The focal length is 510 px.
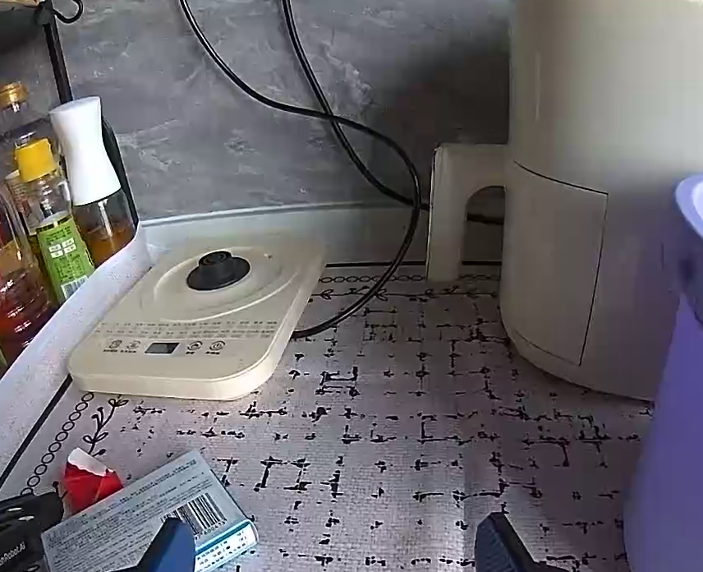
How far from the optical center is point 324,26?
0.414 metres

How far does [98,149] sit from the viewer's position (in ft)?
1.417

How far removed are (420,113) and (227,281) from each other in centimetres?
22.9

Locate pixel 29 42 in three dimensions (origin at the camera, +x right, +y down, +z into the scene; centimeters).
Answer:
(-33.6, -28.6, 42.0)

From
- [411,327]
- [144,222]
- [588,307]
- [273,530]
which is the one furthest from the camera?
[144,222]

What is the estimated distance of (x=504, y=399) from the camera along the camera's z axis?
302mm

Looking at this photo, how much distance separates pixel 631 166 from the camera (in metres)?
0.222

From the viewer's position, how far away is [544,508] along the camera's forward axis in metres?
0.228

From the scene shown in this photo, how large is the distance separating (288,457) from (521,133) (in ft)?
0.768

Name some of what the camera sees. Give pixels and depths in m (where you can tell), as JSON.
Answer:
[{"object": "cream air fryer", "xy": [645, 179], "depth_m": 0.221}, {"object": "carton", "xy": [144, 523]}]

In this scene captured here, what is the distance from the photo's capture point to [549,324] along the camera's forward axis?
0.962 ft

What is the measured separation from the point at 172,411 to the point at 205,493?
10.8 centimetres

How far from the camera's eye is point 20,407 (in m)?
0.320

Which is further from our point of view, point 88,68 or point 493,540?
point 88,68

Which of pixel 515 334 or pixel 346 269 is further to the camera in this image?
pixel 346 269

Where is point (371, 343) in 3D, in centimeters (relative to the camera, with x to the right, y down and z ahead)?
(1.5, 4.2, 36.9)

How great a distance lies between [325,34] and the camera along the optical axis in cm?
41.7

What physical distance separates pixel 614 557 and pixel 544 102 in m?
0.235
